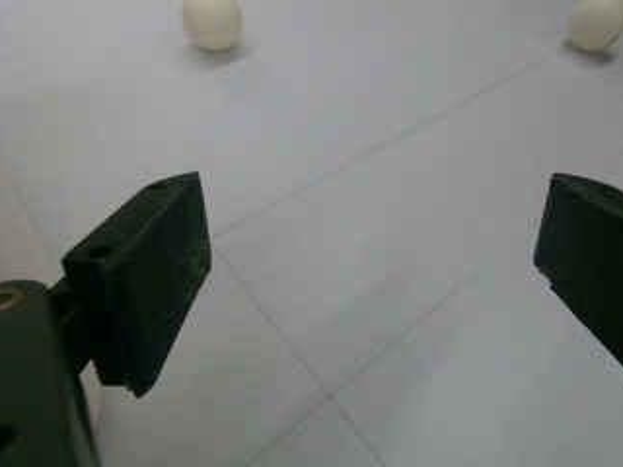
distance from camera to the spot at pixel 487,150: 246 mm.
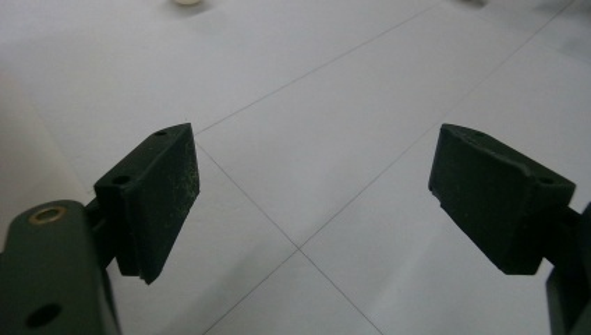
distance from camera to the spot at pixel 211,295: 122 mm.
